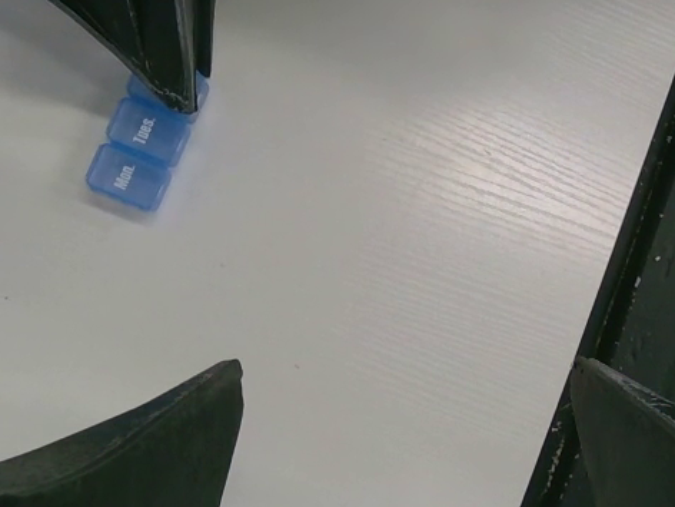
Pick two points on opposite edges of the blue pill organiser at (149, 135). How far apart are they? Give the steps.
True size ≈ 4.1 cm
Edges: (107, 131), (176, 162)
Size in the image = √((176 − 107)² + (162 − 131)²) = 76 px
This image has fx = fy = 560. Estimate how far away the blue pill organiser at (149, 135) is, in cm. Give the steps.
Depth = focal length × true size ÷ size in the image = 560 × 4.1 ÷ 76 = 30.2 cm
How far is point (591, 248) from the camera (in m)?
0.368
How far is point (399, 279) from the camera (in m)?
0.354
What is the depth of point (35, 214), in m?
0.329
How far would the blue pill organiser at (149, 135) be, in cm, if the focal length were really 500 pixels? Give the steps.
Depth = focal length × true size ÷ size in the image = 500 × 4.1 ÷ 76 = 27.0 cm
